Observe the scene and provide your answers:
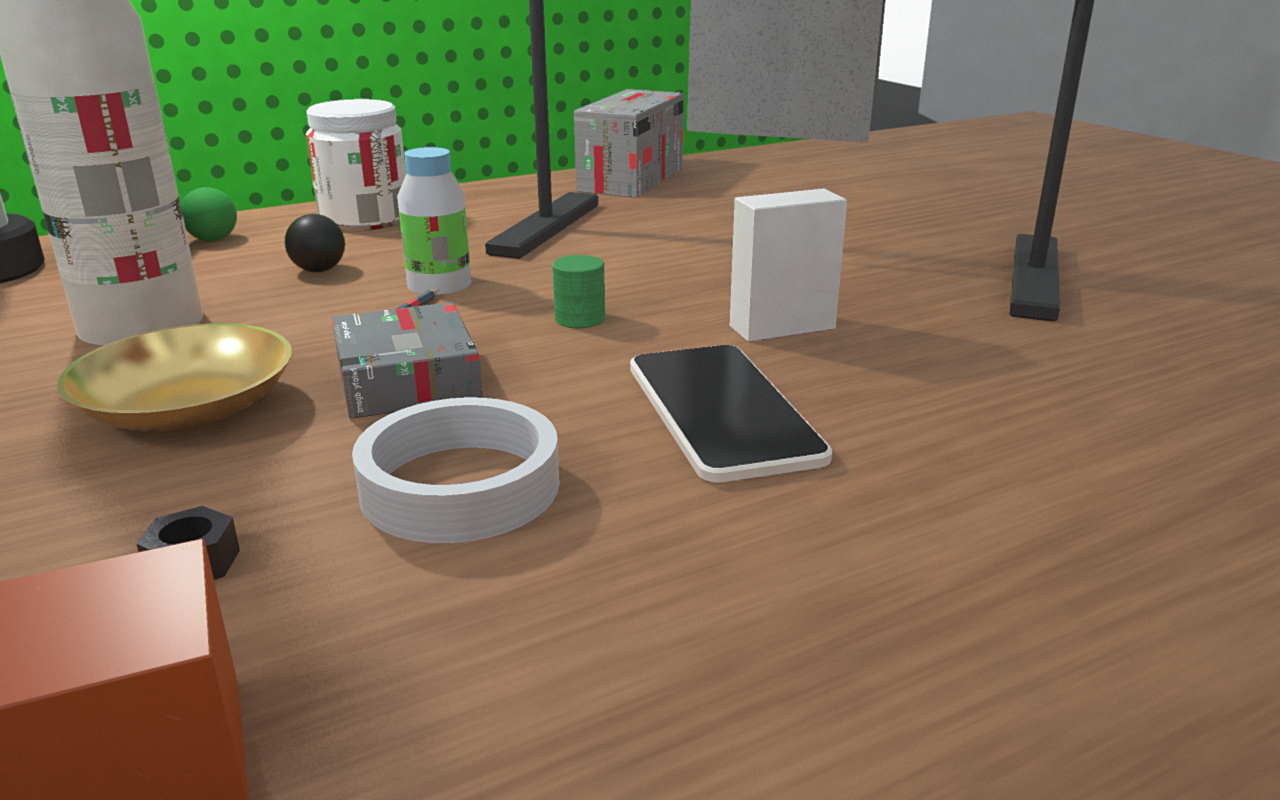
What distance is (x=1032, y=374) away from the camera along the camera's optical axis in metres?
0.581

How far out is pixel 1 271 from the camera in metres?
0.720

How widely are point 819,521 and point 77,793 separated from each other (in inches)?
11.55

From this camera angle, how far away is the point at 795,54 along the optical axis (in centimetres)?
70.5

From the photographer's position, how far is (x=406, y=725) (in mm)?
334

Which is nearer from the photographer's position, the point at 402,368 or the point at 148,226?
the point at 402,368

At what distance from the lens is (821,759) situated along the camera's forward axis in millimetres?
320

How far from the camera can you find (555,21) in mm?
1322

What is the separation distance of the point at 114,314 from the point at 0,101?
63.9cm

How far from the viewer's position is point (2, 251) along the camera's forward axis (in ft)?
2.351

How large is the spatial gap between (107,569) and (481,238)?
54.5cm

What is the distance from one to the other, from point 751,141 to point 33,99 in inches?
44.61

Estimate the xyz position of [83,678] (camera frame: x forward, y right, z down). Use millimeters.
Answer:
(265, -148, 74)

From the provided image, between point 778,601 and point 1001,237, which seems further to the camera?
point 1001,237

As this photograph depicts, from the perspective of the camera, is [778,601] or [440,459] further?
[440,459]

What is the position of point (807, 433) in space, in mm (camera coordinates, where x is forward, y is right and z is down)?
(500, 84, 17)

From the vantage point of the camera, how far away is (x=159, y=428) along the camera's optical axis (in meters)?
0.499
